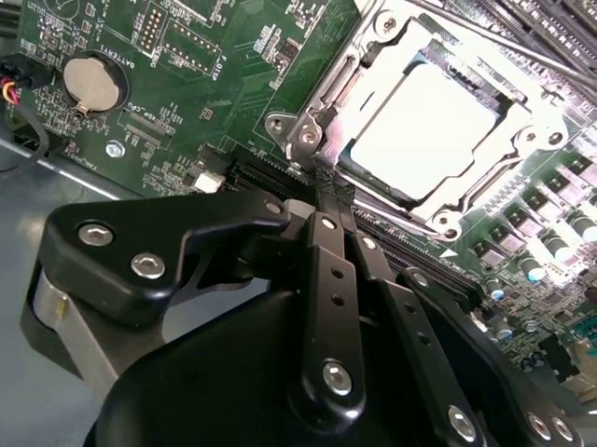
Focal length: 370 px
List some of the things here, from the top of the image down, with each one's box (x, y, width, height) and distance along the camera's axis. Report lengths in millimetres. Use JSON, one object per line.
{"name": "green motherboard", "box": [20, 0, 577, 361], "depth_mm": 137}
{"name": "silver screw", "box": [270, 118, 14, 16], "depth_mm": 147}
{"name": "silver screw", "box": [105, 140, 21, 18], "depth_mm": 154}
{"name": "cylindrical capacitor", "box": [571, 216, 26, 26], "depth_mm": 156}
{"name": "silver screw", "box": [78, 224, 36, 23], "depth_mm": 72}
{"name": "cylindrical capacitor", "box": [545, 237, 30, 26], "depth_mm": 165}
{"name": "silver screw", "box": [131, 253, 34, 26], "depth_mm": 71}
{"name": "cylindrical capacitor", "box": [519, 257, 28, 25], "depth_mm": 170}
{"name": "cylindrical capacitor", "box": [485, 278, 20, 24], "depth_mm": 182}
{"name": "cylindrical capacitor", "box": [491, 318, 22, 23], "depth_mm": 197}
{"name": "cylindrical capacitor", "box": [531, 351, 15, 17], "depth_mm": 213}
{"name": "cylindrical capacitor", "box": [520, 358, 14, 15], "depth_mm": 218}
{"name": "silver screw", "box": [323, 361, 29, 35], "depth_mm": 63}
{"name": "silver screw", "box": [448, 405, 29, 37], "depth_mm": 63}
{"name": "silver screw", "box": [527, 413, 24, 27], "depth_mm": 74}
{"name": "silver screw", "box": [551, 417, 23, 25], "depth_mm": 77}

